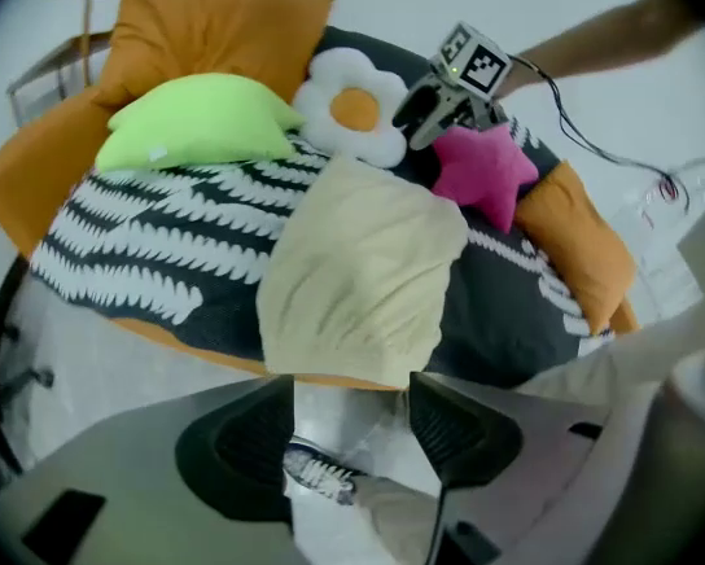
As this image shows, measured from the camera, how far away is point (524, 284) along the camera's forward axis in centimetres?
34.7

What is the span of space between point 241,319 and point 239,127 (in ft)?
0.914

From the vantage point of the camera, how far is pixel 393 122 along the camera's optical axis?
27.4cm

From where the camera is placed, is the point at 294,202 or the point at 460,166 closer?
the point at 294,202

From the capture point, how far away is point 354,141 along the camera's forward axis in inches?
15.60

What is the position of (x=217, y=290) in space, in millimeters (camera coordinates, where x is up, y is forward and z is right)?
(-9, 179, -140)

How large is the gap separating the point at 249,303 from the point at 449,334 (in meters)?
0.245

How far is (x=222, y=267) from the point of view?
19.0 cm

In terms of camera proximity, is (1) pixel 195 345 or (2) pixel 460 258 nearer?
(1) pixel 195 345

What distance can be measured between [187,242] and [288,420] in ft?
0.728

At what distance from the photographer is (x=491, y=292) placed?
308mm

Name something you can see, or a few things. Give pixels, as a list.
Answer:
- shorts (360, 276)
- shoe (318, 473)

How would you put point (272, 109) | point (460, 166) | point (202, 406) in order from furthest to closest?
point (460, 166)
point (272, 109)
point (202, 406)

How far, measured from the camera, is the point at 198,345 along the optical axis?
16.2 cm

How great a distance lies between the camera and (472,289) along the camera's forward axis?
29.8cm

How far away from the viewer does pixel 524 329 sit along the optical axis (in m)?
0.295

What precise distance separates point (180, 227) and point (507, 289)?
53.3cm

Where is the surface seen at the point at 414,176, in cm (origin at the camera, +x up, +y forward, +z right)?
(27.2, 45.6, 15.8)
